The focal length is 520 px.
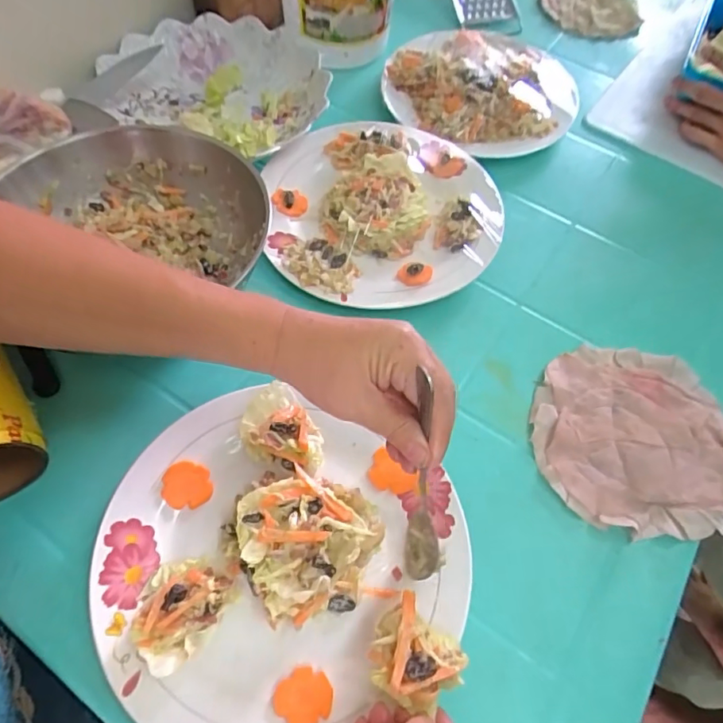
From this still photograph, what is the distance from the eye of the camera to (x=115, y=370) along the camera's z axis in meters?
0.44

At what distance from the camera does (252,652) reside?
33.8cm

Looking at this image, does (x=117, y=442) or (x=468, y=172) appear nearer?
(x=117, y=442)

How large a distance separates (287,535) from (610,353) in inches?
13.30

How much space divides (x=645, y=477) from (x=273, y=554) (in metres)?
0.30

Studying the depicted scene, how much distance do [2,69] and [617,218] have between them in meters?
0.69

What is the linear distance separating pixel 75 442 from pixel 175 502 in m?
0.11

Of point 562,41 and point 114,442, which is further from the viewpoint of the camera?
point 562,41

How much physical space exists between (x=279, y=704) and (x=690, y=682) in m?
0.97

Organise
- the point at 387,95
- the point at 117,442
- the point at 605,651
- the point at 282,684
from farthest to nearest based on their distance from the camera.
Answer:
the point at 387,95, the point at 117,442, the point at 605,651, the point at 282,684

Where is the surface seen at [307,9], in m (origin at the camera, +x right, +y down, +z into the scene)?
(-0.064, -0.410, 0.608)

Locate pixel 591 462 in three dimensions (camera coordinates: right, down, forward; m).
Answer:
(0.189, 0.083, 0.427)

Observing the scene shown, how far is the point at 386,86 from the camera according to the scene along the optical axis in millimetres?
620

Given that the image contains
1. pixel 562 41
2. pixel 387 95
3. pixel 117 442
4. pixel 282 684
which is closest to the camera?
pixel 282 684

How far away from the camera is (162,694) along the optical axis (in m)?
0.32

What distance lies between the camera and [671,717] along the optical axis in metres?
0.84

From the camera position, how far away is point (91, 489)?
0.40 meters

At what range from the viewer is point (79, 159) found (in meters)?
0.48

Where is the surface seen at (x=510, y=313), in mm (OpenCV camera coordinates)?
(145, -47, 509)

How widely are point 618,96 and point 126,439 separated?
2.270ft

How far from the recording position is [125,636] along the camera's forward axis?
12.99 inches

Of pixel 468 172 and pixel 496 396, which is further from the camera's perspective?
pixel 468 172

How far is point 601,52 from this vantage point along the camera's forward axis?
0.71 m
